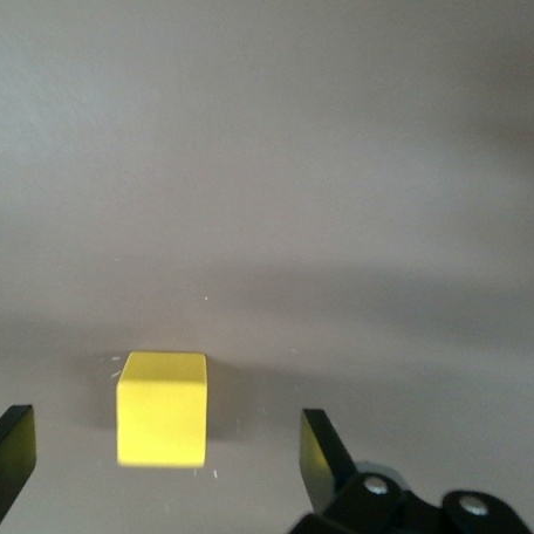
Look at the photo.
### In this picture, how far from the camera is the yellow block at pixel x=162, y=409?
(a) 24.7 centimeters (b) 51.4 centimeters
a

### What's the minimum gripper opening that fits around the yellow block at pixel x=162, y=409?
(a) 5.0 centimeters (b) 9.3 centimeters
a

